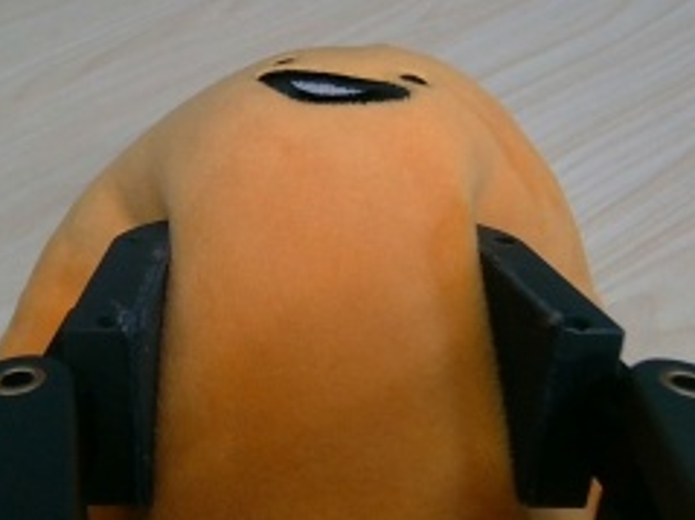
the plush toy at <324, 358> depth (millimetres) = 82
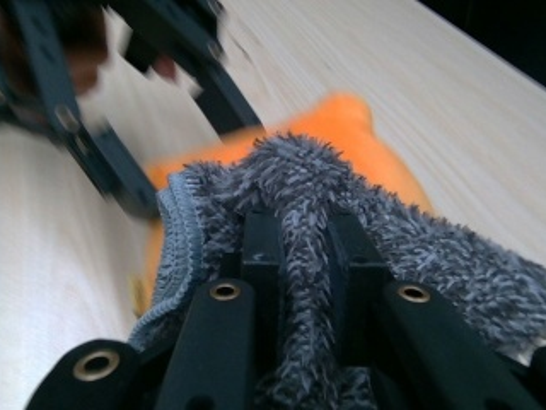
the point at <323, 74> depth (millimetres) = 388
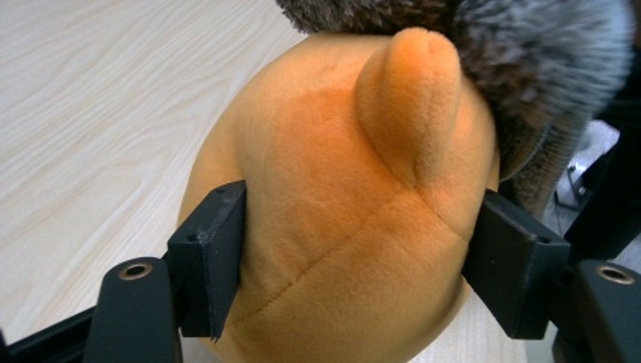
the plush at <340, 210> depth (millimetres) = 72
